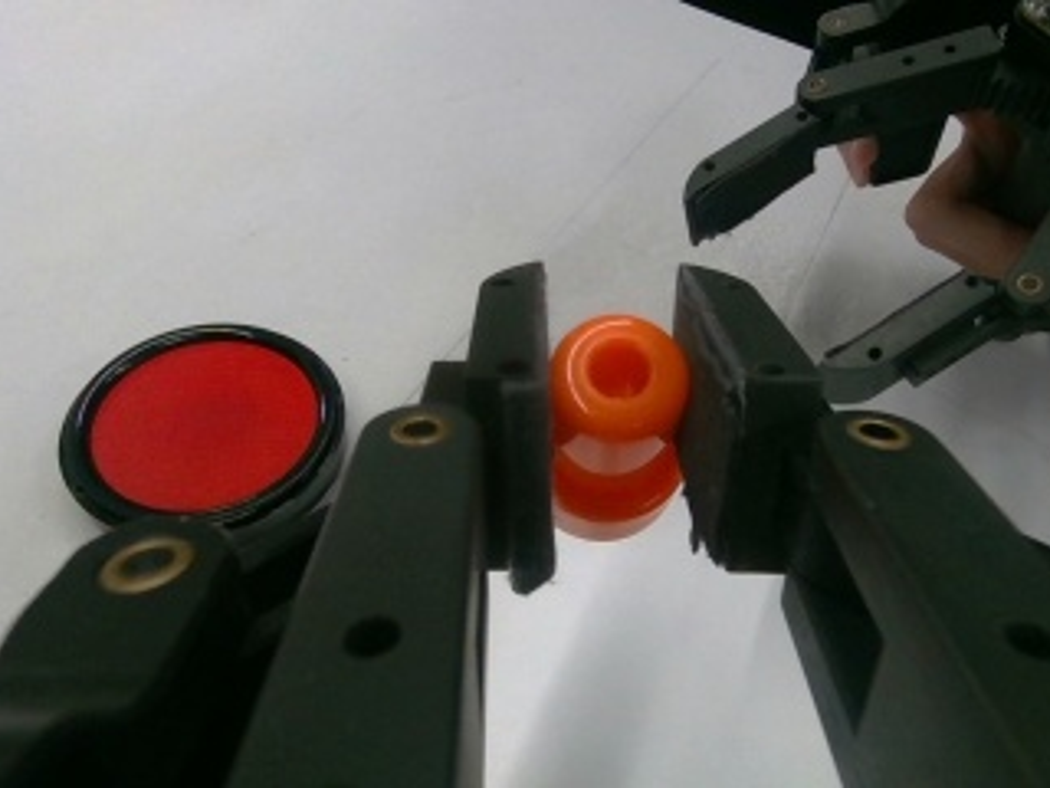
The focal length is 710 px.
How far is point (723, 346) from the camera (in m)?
0.091
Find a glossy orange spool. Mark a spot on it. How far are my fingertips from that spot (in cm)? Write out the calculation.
Where the fingertips would meet: at (592, 363), depth ≈ 10.8 cm
Glossy orange spool: at (621, 379), depth ≈ 10.5 cm
Ahead = object depth - fingertip depth = 10.5 - 10.8 = -0.3 cm
Right of the fingertips ≈ 0.4 cm
Down from the fingertips ≈ 0.2 cm
Distance = sqrt(ahead^2 + right^2 + down^2) = sqrt((-0.3)^2 + 0.4^2 + 0.2^2) = 0.5 cm
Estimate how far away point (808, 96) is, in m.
0.184
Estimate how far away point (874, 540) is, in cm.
6.5
